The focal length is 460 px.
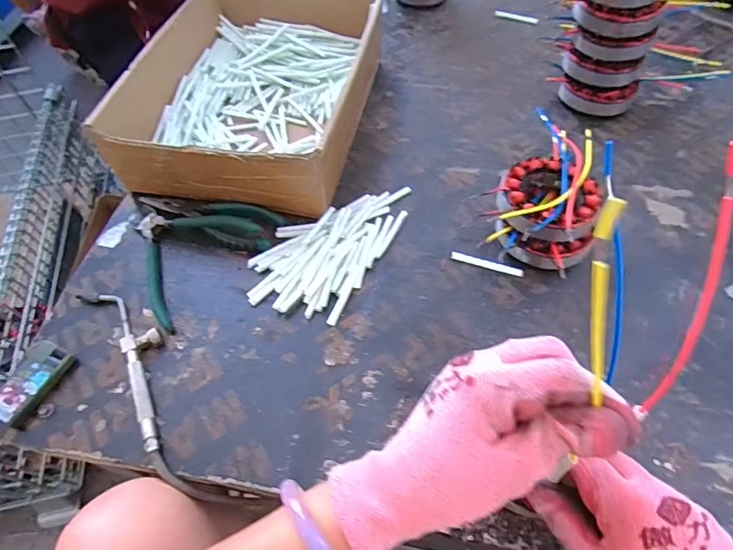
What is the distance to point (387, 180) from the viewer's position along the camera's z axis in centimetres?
51.2

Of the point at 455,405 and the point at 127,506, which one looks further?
the point at 127,506

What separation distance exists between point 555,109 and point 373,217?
290 millimetres

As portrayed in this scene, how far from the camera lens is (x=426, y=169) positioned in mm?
521

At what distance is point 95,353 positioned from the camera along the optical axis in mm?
406

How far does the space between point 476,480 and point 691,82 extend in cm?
62.0

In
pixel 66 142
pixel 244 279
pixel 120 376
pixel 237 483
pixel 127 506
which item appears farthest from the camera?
pixel 66 142

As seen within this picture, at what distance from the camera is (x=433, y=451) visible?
0.220 metres

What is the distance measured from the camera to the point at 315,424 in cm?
36.7

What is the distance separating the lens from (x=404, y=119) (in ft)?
1.865

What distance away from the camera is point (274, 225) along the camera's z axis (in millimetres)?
469

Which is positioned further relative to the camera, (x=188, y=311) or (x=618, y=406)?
(x=188, y=311)

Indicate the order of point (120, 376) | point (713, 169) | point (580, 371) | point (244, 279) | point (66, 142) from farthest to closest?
1. point (66, 142)
2. point (713, 169)
3. point (244, 279)
4. point (120, 376)
5. point (580, 371)

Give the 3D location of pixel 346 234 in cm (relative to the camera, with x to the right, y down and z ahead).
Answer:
(-2.0, -4.0, 45.5)

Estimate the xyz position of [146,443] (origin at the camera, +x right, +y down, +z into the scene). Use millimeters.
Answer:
(-169, 129, 351)

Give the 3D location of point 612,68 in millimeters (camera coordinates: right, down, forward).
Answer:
(277, -233, 518)

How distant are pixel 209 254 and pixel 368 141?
231 mm

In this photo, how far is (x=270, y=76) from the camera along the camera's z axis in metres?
0.593

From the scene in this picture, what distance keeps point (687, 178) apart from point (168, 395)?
1.855 ft

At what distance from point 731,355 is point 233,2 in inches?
27.29

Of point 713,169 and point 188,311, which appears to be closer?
point 188,311

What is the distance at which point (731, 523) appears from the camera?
323 millimetres

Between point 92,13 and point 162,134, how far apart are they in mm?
571
